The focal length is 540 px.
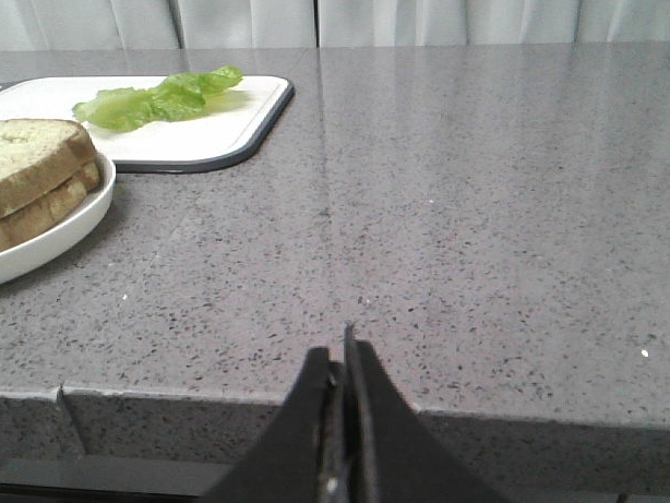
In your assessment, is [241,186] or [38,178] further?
[241,186]

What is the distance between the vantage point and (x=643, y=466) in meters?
0.193

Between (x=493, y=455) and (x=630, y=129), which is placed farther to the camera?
(x=630, y=129)

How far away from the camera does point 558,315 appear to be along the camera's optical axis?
0.234 metres

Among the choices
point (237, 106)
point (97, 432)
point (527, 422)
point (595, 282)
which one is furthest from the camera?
point (237, 106)

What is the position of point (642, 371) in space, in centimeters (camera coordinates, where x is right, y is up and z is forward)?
(11.5, -4.5, 20.5)

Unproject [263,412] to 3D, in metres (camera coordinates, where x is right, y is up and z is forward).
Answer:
(-0.026, -0.060, 0.201)

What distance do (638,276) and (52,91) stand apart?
56.0 centimetres

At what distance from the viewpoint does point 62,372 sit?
21.5 centimetres

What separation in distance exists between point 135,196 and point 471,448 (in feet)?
0.846

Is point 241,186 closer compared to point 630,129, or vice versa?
point 241,186

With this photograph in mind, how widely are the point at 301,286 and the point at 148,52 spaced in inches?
24.11

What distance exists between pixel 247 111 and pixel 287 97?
5.8 cm

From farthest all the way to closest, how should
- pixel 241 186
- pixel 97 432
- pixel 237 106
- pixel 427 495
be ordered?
1. pixel 237 106
2. pixel 241 186
3. pixel 97 432
4. pixel 427 495

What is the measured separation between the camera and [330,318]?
0.778ft

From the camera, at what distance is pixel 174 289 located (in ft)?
0.851

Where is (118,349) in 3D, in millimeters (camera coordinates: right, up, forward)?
(-90, -41, 225)

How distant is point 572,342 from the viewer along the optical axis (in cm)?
22.0

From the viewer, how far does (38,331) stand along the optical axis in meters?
0.237

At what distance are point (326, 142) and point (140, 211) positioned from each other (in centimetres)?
15.8

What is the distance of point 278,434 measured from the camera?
8.0 centimetres

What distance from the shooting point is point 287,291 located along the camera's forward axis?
0.835 feet

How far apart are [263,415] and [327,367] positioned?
0.110m
